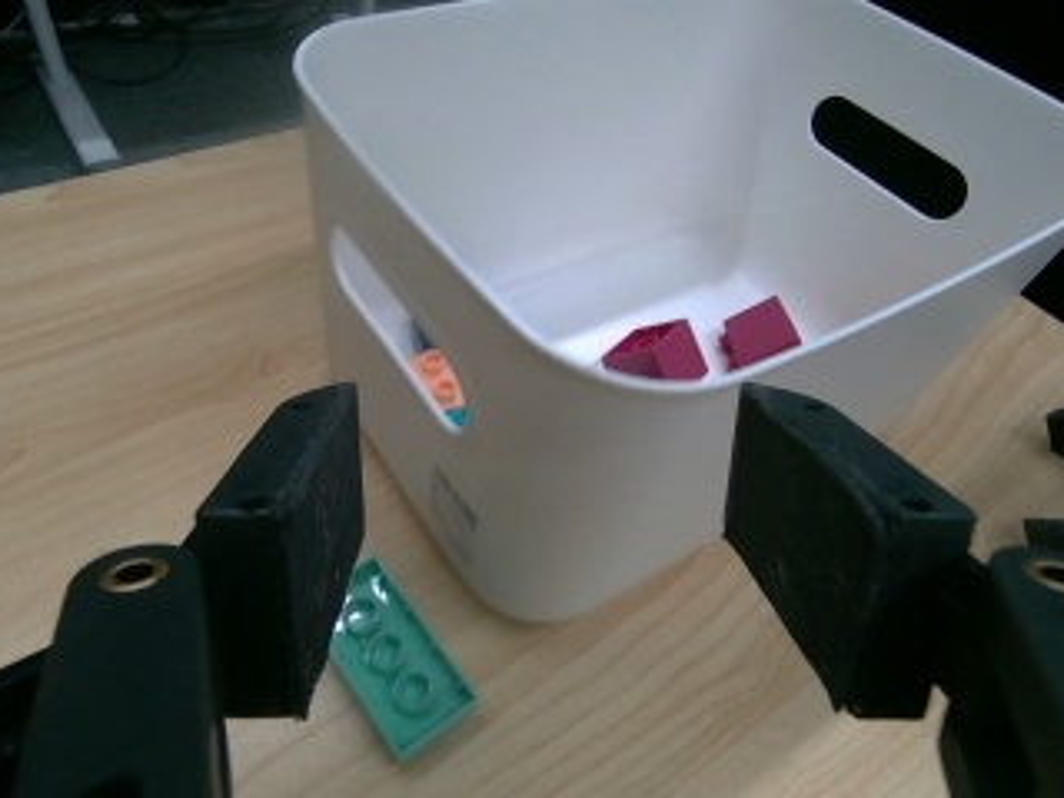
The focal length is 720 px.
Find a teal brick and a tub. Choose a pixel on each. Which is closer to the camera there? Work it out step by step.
Teal brick: at (397, 656), depth ≈ 24.8 cm
Tub: at (603, 450), depth ≈ 16.9 cm
Comparison: 16.9 < 24.8
Answer: tub
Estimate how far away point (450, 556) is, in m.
0.26
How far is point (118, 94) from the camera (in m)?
1.60
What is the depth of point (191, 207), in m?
0.40
